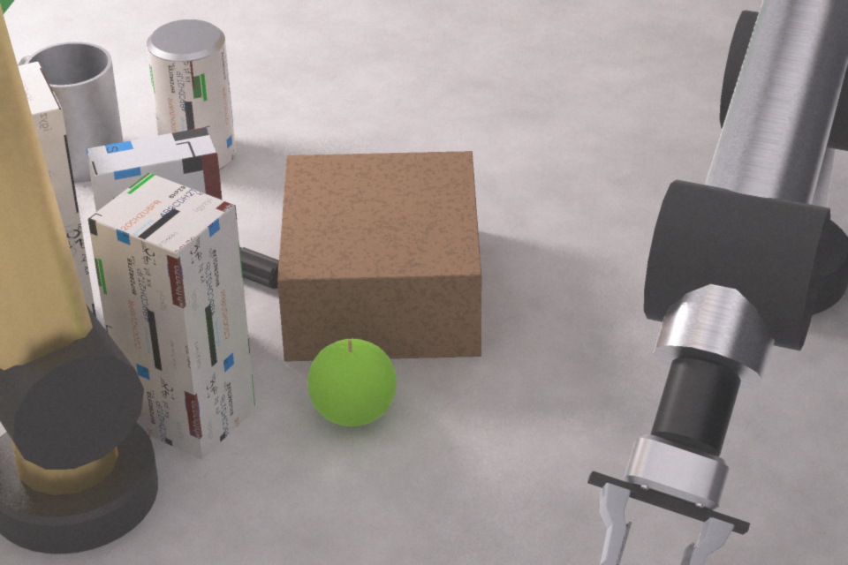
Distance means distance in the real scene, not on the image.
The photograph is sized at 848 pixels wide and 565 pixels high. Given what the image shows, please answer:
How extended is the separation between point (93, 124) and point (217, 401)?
1.190ft

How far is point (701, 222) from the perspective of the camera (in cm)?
108.2

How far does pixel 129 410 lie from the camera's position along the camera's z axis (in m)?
1.162

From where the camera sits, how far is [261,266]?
55.65 inches

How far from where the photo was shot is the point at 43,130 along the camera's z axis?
1242mm

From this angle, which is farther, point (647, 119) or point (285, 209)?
point (647, 119)

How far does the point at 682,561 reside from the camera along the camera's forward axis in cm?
106.8

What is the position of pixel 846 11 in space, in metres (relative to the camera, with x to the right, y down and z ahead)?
(0.294, -0.189, 1.240)

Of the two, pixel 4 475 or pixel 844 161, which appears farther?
pixel 844 161

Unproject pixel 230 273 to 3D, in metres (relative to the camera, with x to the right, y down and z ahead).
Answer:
(-0.132, -0.006, 1.221)

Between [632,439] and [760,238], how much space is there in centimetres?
25.7

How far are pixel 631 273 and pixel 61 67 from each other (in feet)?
1.734

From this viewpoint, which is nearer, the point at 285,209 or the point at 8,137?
the point at 8,137

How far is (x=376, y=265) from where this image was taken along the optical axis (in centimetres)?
131.7

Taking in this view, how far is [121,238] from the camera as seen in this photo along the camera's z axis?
3.870 feet

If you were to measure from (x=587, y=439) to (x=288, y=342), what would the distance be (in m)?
0.237

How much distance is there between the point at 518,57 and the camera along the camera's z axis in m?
1.700
